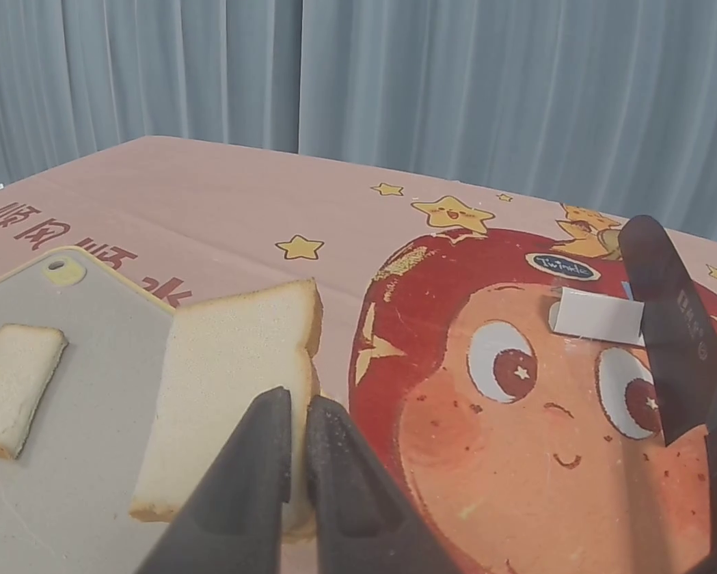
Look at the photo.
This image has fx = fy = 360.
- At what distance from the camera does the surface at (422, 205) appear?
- 36.1 cm
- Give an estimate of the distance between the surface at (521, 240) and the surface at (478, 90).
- 63.6 cm
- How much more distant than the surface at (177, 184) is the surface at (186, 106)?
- 66.3 cm
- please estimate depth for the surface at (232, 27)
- 80.3 cm
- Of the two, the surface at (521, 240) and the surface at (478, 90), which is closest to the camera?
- The surface at (521, 240)
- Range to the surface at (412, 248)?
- 29.1 cm
